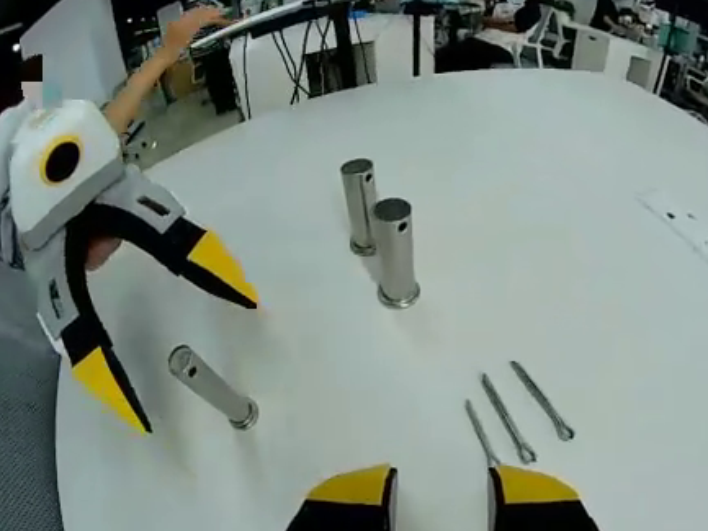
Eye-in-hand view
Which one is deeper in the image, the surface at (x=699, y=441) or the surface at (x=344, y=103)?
The surface at (x=344, y=103) is further away.

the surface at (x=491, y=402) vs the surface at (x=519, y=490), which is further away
The surface at (x=491, y=402).

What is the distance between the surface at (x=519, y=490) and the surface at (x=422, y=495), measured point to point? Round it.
7 cm or so.

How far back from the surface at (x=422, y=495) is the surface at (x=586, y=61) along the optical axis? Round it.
Around 218 cm deeper.

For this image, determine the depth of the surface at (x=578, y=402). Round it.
Approximately 14 cm.

